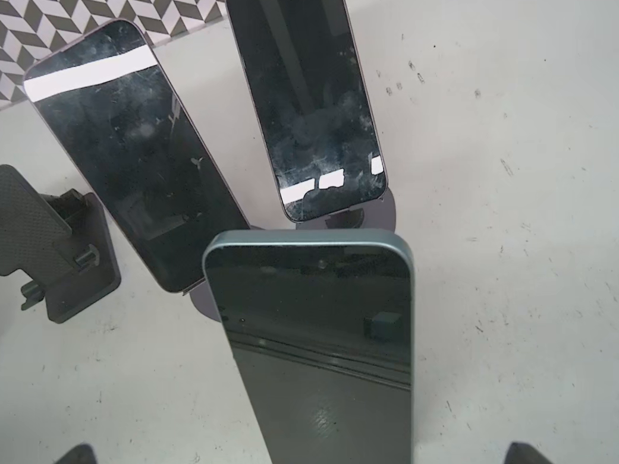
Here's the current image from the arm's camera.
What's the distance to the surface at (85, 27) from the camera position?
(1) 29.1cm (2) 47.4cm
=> (2)
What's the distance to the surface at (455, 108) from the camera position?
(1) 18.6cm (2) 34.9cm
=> (2)
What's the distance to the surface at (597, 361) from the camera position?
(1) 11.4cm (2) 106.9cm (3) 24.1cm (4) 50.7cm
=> (3)
